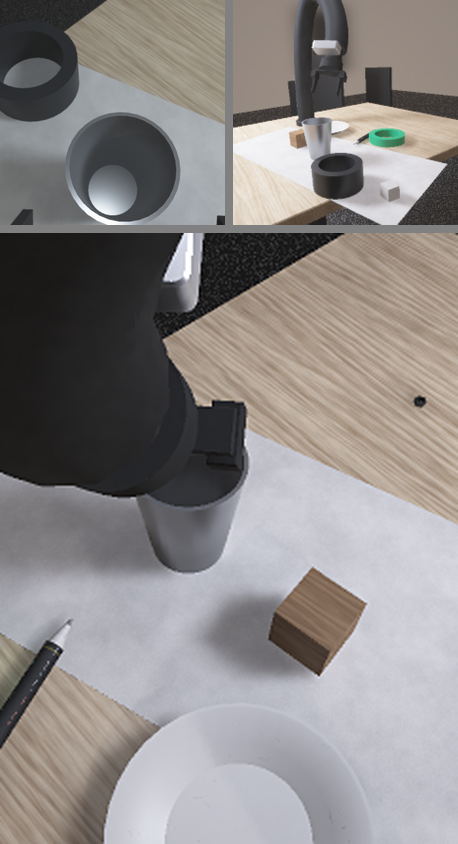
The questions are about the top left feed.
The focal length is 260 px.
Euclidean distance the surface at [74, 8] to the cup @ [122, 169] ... 121 centimetres
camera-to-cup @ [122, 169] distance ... 27 centimetres
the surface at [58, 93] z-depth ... 27 centimetres
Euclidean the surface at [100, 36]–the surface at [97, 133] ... 20 centimetres
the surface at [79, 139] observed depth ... 19 centimetres
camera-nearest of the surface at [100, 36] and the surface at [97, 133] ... the surface at [97, 133]
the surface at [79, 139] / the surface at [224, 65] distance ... 26 centimetres
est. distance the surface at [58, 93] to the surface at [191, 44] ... 21 centimetres
